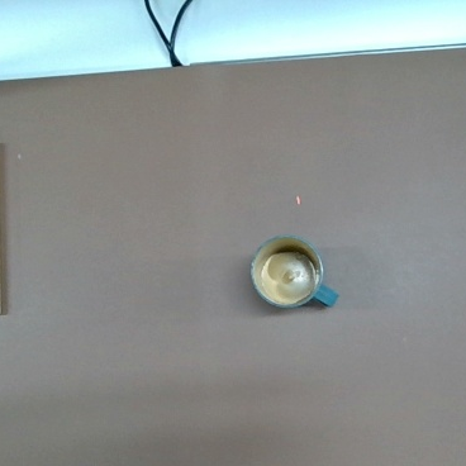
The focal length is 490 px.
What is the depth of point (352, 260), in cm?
64.4
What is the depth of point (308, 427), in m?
0.642
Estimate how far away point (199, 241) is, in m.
0.656
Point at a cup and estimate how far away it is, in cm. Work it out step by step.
Location: (288, 266)
Endpoints: (294, 236), (294, 307)
Size in the image = 307 − 236 = 71 px
Actual size ≈ 9.0 cm
Depth = focal length × actual size ÷ size in the image = 490 × 9.0 ÷ 71 = 62.1 cm
